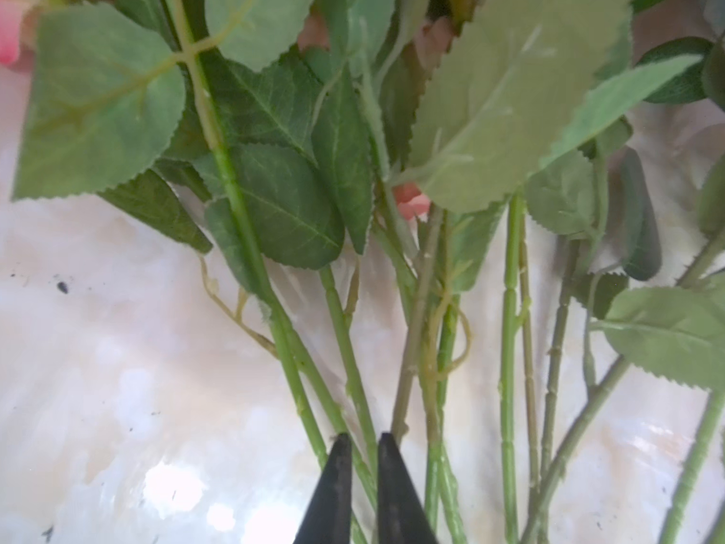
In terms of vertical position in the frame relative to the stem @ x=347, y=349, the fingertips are further down.
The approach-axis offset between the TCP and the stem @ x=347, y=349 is 4.0 cm.
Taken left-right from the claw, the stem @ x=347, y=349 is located 0.7 cm to the left.
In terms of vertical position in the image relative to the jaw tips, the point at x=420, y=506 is further down.
